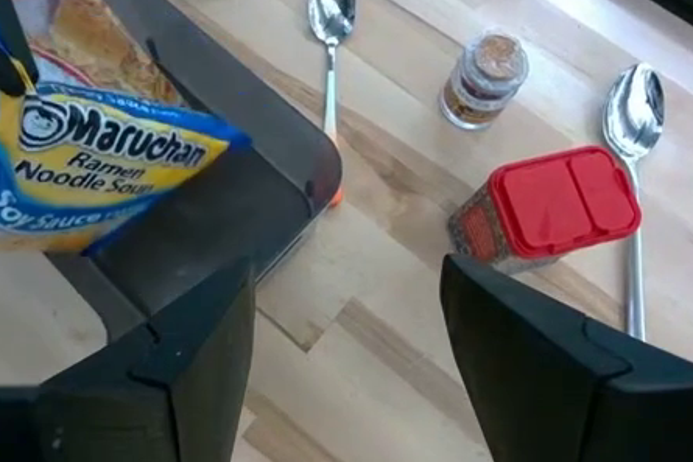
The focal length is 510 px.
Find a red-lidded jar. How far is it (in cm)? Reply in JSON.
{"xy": [553, 206], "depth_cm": 23.9}
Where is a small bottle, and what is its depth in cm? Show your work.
Location: (491, 69)
Endpoints: (453, 123), (513, 38)
Apparent size = √((513 − 453)² + (123 − 38)²) = 104 px
Physical size ≈ 6.4 cm
Depth = focal length × physical size / apparent size = 510 × 6.4 / 104 = 31.4 cm
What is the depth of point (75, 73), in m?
0.259
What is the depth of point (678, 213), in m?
0.326
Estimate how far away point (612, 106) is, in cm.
33.1
